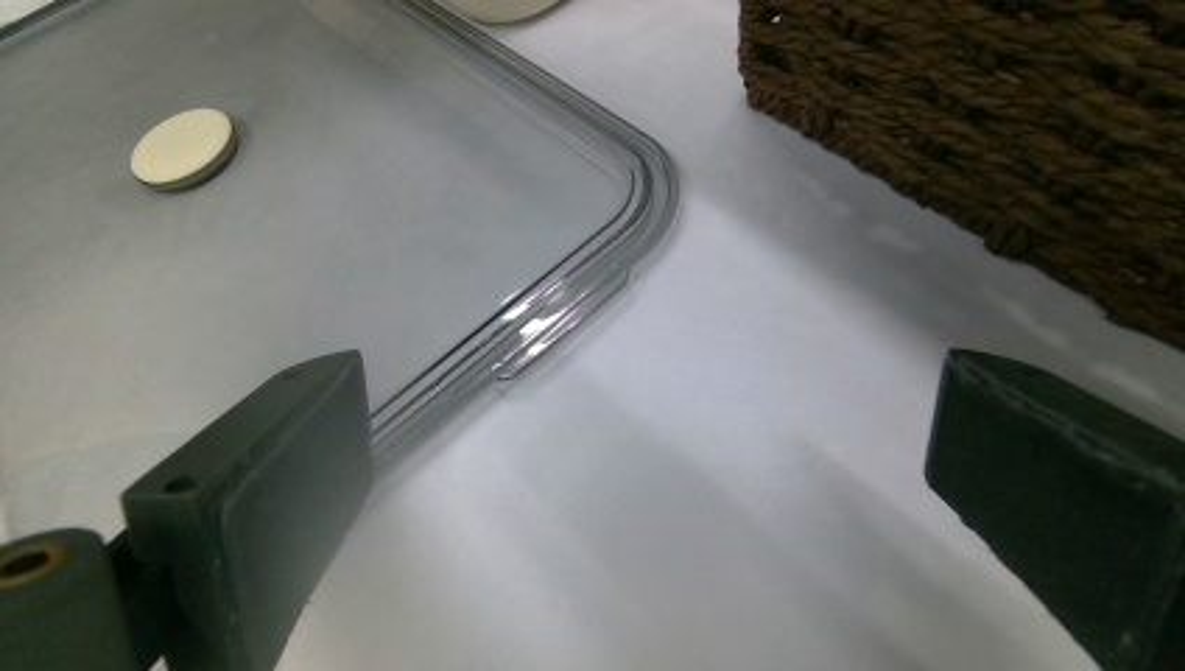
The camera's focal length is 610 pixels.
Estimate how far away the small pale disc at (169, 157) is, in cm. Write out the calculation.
Real size: about 3.6 cm
Endpoints: (134, 175), (234, 125)
Apparent size = sqrt((234 - 134)^2 + (175 - 125)^2) = 112 px
Depth = focal length * real size / apparent size = 610 * 3.6 / 112 = 19.6 cm
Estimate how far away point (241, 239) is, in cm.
18.2
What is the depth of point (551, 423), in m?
0.137
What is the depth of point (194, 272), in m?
0.178
